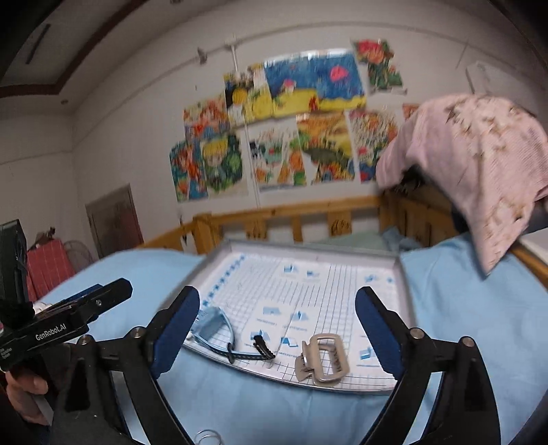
Tell me the distance from the viewpoint to the silver buckle at x=324, y=361.

around 19.2cm

Estimate the distance from the camera to the surface at x=356, y=399.

around 15.5cm

From the camera, how far is the gridded tray at x=402, y=292?

around 27.0cm

What's the 3D distance the surface at x=356, y=399 to the gridded tray at x=402, y=292?

around 18.0cm

Taking depth into account, what's the distance between the surface at x=308, y=380 and the silver buckle at x=324, y=361?

around 2.8cm

Estimate how far from the lens the surface at x=252, y=75 is.

around 93.0cm

depth of the surface at x=261, y=136

around 103.3cm

Depth to the surface at x=181, y=99, please.

around 104.6cm

